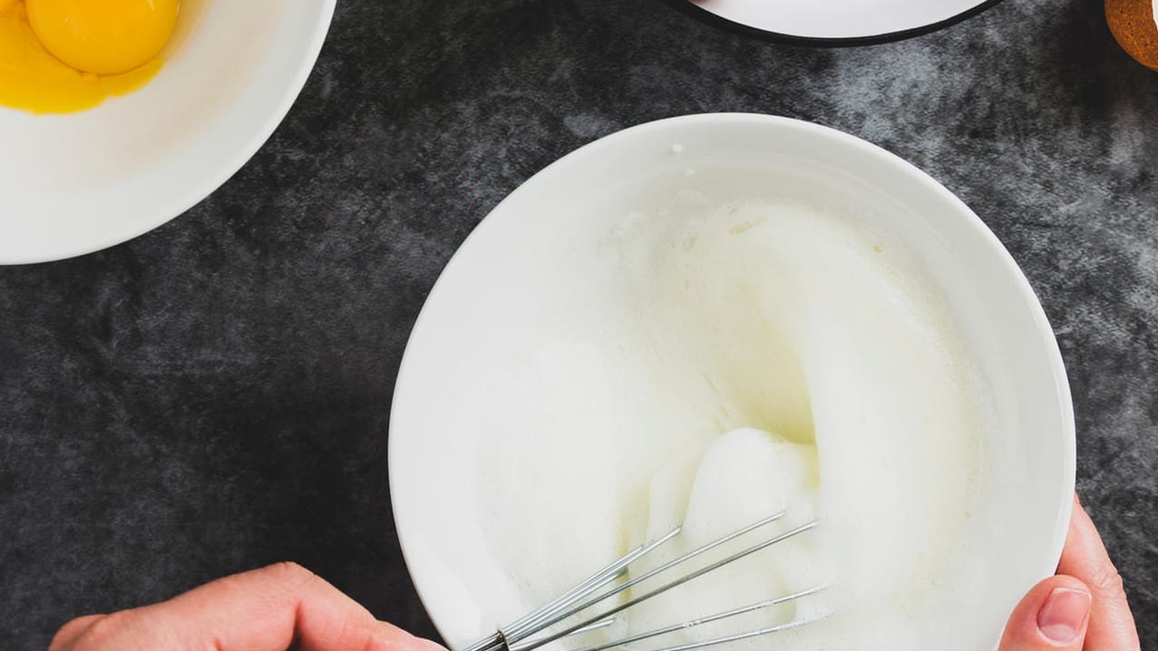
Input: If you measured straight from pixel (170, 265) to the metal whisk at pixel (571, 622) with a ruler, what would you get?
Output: 16.3 centimetres
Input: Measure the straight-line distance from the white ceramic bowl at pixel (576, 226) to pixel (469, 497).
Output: 8.0 centimetres
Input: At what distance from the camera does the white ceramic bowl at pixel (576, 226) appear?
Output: 38.9 centimetres
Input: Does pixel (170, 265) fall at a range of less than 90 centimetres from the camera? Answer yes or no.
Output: yes
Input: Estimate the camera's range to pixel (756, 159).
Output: 37.8 centimetres
